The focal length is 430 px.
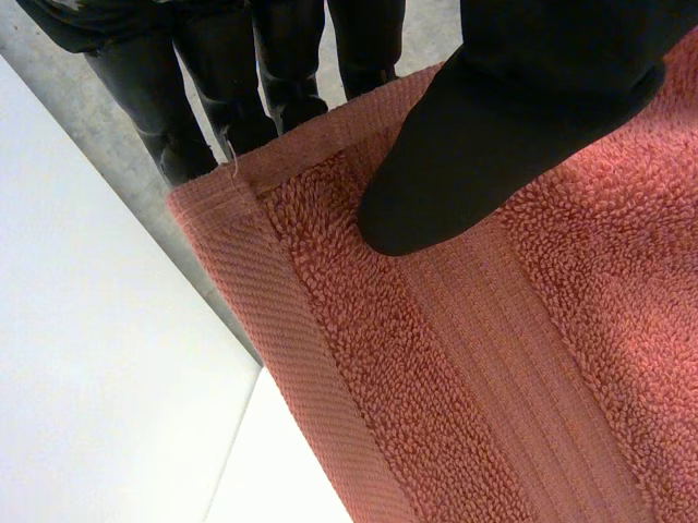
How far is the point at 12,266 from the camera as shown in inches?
14.46

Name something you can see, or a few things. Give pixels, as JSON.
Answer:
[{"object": "towel", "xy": [525, 382]}]

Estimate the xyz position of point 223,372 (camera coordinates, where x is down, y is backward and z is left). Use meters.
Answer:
(0.140, -0.557, 0.165)

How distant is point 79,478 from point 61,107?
0.52 m

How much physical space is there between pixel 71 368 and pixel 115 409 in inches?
1.96

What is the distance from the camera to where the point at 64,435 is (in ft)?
1.03

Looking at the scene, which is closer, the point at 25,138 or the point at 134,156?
the point at 25,138

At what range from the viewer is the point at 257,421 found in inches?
18.99

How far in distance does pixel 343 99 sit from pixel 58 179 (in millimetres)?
379

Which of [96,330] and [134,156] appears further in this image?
[134,156]

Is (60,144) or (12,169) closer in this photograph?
(12,169)

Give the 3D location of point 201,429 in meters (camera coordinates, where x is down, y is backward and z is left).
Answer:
(0.172, -0.444, 0.155)

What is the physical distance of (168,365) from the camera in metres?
0.47

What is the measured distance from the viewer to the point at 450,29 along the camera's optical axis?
0.59 meters

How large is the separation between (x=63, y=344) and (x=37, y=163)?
261 millimetres

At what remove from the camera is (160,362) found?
1.513 ft

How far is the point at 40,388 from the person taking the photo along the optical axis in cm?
32.0

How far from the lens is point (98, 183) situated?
1.961ft
